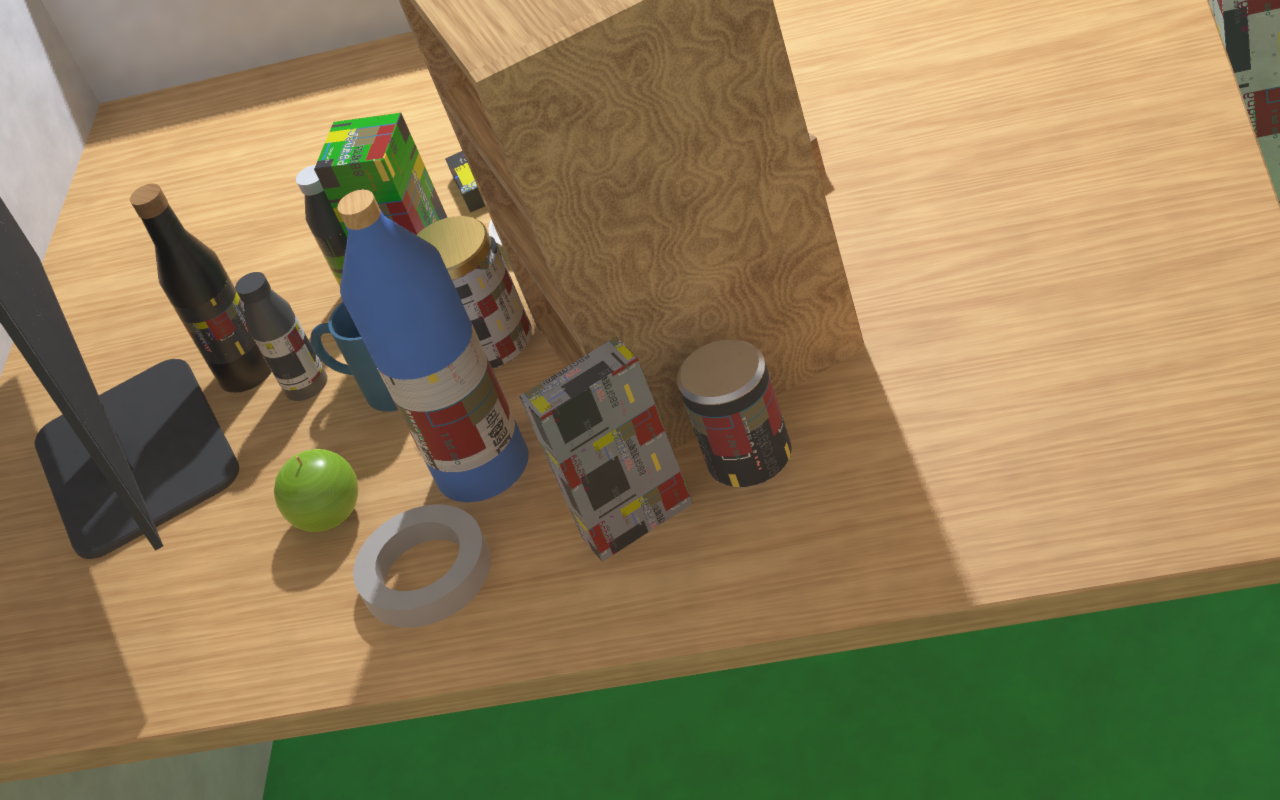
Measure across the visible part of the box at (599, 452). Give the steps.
Physical size ≈ 9.7 cm
Opposite edges: (553, 473), (662, 425)
Apparent size = √((662 - 553)² + (473 - 425)²) = 119 px
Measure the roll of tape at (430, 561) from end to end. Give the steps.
Physical size ≈ 11.3 cm
Opposite edges: (361, 596), (482, 536)
Apparent size = √((482 - 361)² + (596 - 536)²) = 135 px
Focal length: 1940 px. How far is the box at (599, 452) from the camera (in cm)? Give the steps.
Depth = focal length × physical size / apparent size = 1940 × 9.7 / 119 = 158.1 cm
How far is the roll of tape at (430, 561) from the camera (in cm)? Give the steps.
Depth = focal length × physical size / apparent size = 1940 × 11.3 / 135 = 162.4 cm
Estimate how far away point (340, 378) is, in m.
1.882
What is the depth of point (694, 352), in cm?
160.4
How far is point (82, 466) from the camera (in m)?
1.879
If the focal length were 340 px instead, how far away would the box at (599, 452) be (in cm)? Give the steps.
Depth = focal length × physical size / apparent size = 340 × 9.7 / 119 = 27.7 cm
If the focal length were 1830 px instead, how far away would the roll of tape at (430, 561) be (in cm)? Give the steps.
Depth = focal length × physical size / apparent size = 1830 × 11.3 / 135 = 153.2 cm
